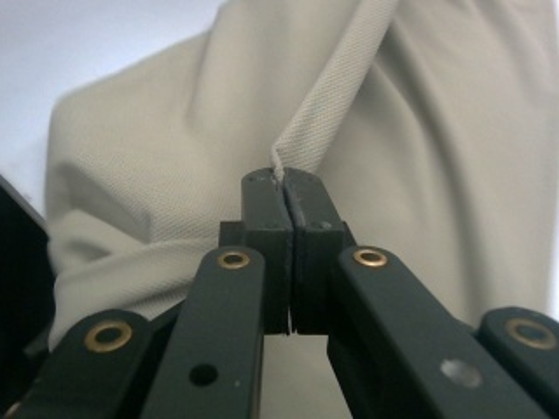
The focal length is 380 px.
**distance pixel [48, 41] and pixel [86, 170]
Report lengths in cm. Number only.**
12.8

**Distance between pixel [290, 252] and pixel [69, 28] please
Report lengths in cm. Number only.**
21.9

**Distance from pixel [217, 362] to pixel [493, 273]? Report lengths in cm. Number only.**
13.0

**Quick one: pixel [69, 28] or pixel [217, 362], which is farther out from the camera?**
pixel [69, 28]

